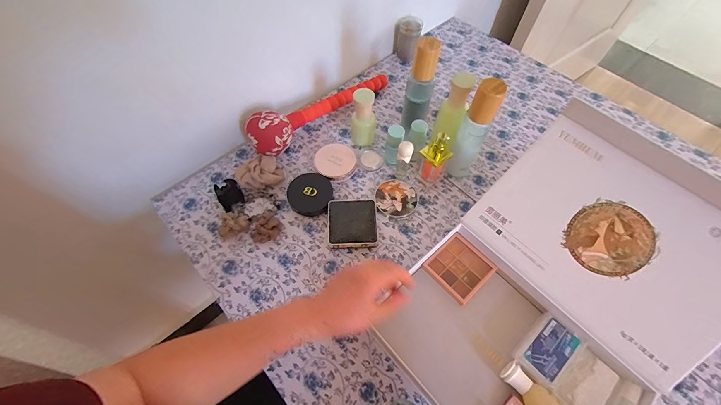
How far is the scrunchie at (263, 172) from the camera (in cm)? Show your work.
Opposite edges: (234, 172), (285, 172)
Physical span ≈ 8.2 cm
Apparent span = 285 - 234 = 51 px
Focal length ≈ 310 px
Depth = focal length · physical span / apparent span = 310 · 8.2 / 51 = 49.8 cm
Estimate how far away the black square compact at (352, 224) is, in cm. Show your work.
Opposite edges: (327, 223), (376, 223)
Physical span ≈ 7.5 cm
Apparent span = 376 - 327 = 49 px
Depth = focal length · physical span / apparent span = 310 · 7.5 / 49 = 47.4 cm
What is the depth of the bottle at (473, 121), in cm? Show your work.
Opposite edges: (497, 78), (452, 176)
Physical span ≈ 16.0 cm
Apparent span = √((497 - 452)² + (176 - 78)²) = 108 px
Depth = focal length · physical span / apparent span = 310 · 16.0 / 108 = 45.9 cm
